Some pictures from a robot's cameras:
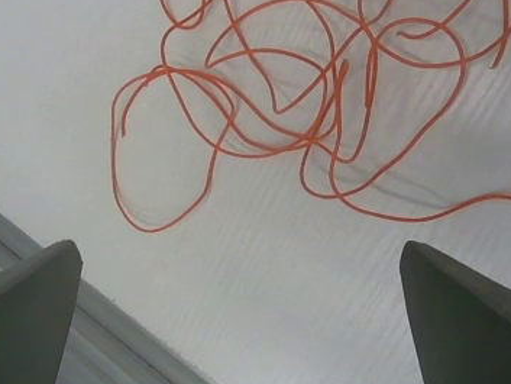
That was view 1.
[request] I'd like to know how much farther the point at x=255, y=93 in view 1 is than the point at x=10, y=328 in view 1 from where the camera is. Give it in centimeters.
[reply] 20 centimetres
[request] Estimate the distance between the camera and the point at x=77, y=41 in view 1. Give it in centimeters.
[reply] 36 centimetres
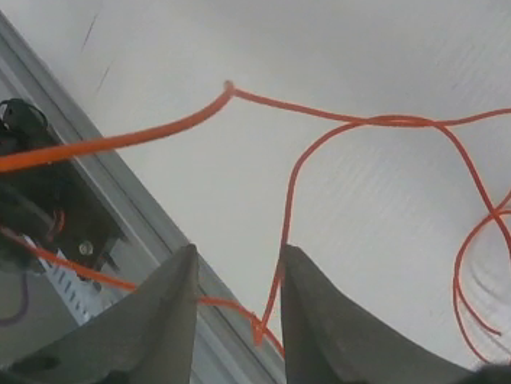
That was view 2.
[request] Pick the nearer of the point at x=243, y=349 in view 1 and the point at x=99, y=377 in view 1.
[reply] the point at x=243, y=349 in view 1
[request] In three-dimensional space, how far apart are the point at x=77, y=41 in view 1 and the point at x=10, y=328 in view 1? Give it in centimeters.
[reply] 29 centimetres
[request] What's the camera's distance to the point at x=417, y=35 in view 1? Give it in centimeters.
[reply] 27 centimetres
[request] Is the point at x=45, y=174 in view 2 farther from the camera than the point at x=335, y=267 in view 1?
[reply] yes
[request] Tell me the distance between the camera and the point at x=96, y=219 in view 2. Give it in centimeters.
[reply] 50 centimetres
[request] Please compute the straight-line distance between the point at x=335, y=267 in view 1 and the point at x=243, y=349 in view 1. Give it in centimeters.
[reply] 8 centimetres
